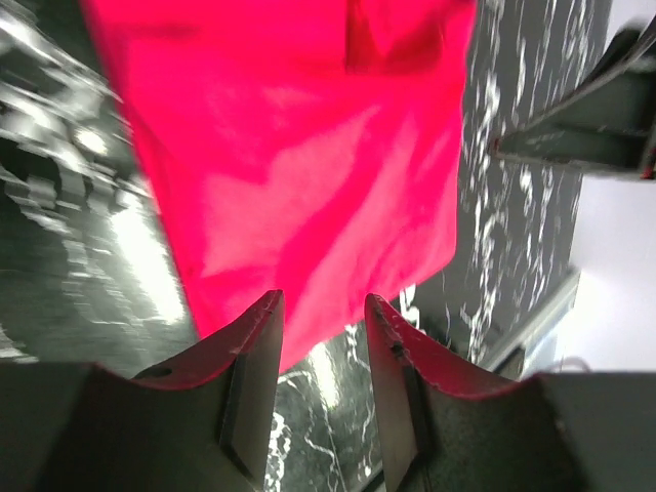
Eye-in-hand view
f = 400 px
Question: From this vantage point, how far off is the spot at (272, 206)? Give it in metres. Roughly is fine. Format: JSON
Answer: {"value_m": 0.23}

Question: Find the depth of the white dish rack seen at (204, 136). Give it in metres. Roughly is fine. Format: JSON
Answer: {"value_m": null}

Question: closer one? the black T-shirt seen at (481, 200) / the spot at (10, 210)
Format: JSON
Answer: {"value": null}

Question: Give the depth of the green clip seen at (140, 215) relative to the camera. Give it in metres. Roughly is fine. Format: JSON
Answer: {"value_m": null}

